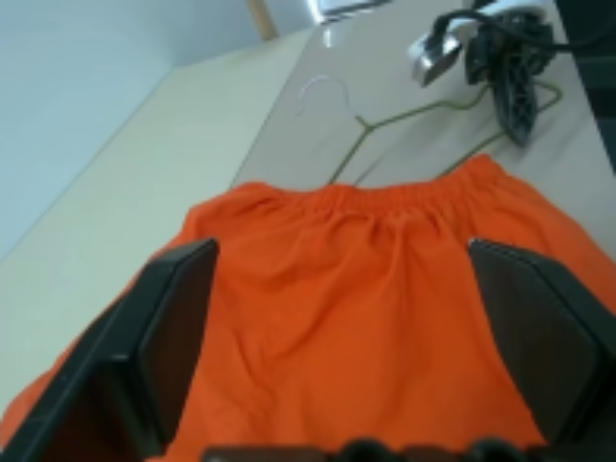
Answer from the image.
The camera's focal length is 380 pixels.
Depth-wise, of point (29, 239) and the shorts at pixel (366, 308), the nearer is the shorts at pixel (366, 308).
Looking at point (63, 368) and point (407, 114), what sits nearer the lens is point (63, 368).
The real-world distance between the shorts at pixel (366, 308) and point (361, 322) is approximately 0.4 inches.
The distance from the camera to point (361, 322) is 10.7 inches.
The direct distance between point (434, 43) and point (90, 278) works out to 18.4 inches.
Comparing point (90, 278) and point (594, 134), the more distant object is point (90, 278).
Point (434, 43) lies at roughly 13.7 inches from the camera.
